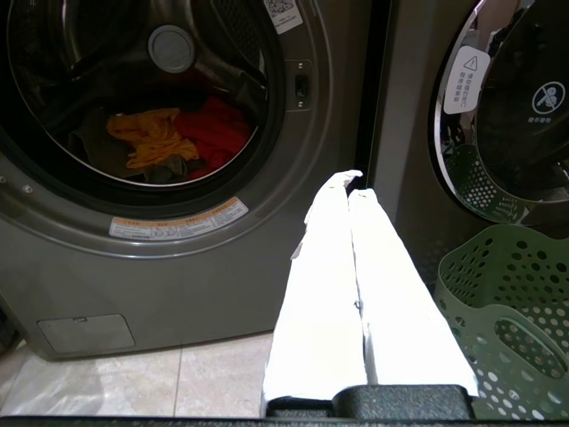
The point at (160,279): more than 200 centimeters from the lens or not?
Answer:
No
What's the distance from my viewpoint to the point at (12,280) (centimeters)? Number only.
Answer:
70.8
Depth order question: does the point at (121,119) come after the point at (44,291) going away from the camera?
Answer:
Yes
